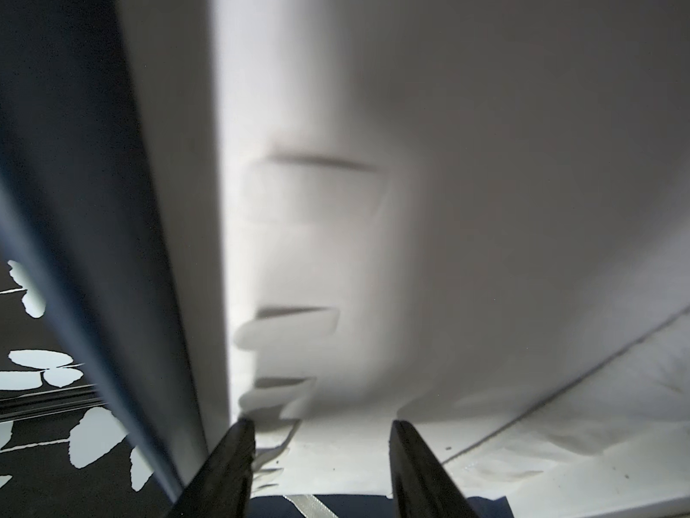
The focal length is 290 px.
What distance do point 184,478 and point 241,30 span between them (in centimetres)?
10.1

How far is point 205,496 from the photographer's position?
0.193 feet

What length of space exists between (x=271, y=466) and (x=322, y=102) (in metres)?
0.13

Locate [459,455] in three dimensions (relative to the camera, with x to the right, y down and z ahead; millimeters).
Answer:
(49, 80, 129)

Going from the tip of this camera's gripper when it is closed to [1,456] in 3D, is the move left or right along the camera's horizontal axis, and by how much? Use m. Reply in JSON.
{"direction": "left", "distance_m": 0.612}

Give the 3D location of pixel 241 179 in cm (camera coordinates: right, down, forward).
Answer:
(-1.7, -1.2, 4.5)

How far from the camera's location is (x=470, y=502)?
6.73 inches

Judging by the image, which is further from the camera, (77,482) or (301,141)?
(77,482)

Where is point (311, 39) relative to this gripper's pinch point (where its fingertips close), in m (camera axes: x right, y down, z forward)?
(0.004, -0.079, -0.057)

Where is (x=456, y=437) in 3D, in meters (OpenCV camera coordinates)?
(0.043, 0.066, 0.118)

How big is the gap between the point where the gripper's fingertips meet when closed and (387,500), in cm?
10.2

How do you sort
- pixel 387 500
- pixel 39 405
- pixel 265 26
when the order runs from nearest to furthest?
pixel 265 26, pixel 387 500, pixel 39 405

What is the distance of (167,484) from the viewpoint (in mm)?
74

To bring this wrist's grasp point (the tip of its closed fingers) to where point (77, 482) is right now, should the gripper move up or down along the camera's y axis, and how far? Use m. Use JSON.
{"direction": "down", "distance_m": 0.323}

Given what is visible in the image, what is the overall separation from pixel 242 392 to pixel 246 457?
1.7cm

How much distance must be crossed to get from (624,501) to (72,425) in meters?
0.79

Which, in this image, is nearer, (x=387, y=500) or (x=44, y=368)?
(x=387, y=500)

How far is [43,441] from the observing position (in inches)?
19.22

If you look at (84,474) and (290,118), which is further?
(84,474)

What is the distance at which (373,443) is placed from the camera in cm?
11.6

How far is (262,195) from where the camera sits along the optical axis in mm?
47

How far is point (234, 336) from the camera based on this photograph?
66 millimetres

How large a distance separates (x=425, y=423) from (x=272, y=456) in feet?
0.20

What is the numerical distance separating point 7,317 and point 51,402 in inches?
9.84

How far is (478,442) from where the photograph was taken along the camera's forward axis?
0.404 ft

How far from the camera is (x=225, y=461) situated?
6.9 cm

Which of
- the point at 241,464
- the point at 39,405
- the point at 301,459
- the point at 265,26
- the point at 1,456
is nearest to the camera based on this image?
the point at 265,26
